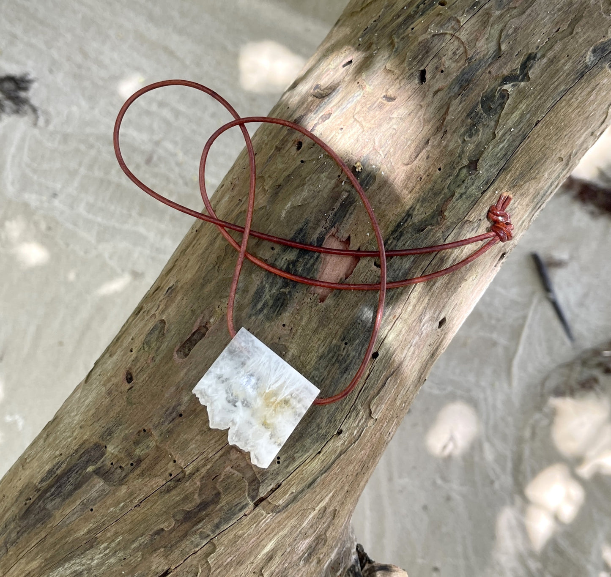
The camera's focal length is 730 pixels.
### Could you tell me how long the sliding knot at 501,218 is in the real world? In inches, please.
0.6 inches

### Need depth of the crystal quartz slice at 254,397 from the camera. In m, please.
0.248 metres

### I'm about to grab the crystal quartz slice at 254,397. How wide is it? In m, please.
0.035 metres

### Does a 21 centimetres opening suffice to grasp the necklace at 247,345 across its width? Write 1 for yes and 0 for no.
1

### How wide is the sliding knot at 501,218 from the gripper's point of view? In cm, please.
0.8 centimetres

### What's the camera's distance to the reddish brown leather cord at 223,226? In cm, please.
25.9 centimetres

